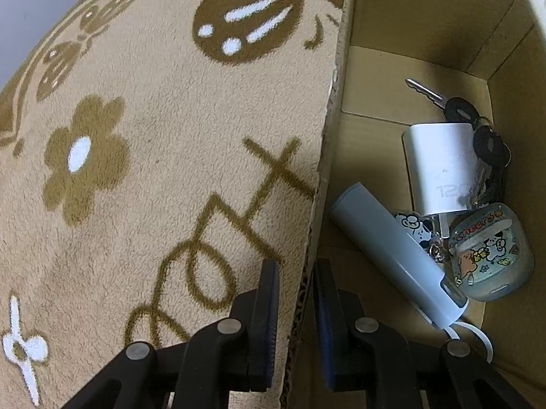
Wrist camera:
the pale blue tube at (388,253) span across (millimeters): 27
nearer of the open cardboard box at (410,2) and the beige patterned rug at (115,108): open cardboard box
deeper of the white charger at (442,169) and the cartoon-print earbud case at (490,253): white charger
